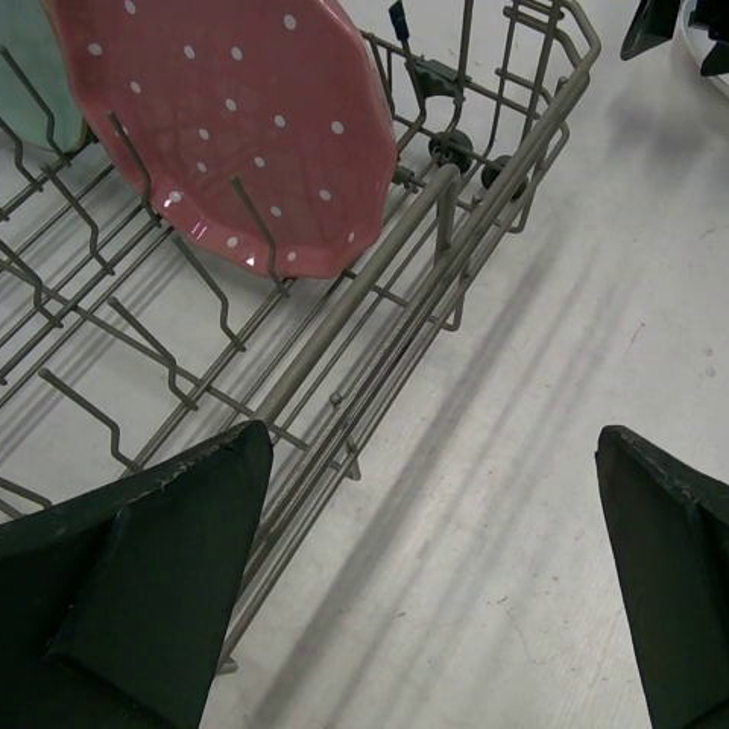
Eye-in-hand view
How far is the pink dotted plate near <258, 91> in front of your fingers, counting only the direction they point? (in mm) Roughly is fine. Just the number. 216
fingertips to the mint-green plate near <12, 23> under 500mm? yes
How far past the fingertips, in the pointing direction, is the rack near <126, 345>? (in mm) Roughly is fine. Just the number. 174
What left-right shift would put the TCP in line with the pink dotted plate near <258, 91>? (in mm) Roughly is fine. 94 left
